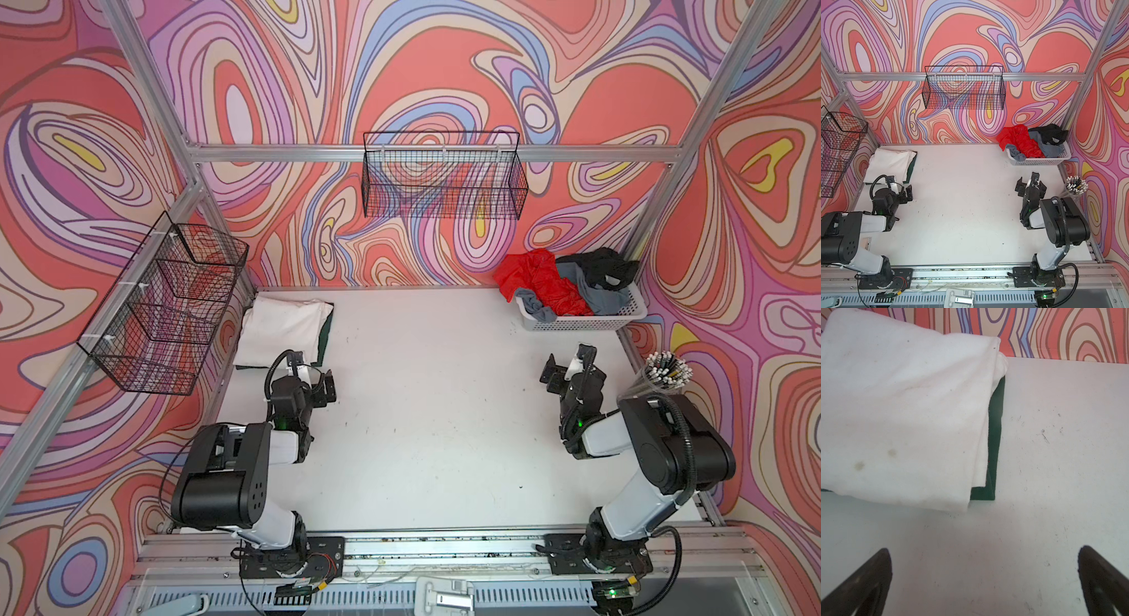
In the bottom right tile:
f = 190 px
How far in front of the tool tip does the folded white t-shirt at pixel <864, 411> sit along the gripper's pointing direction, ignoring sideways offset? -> around 10.4cm
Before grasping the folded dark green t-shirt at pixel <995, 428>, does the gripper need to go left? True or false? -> false
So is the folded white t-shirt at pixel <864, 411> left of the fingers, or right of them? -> left
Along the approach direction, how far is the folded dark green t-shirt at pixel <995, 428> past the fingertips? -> around 16.1cm
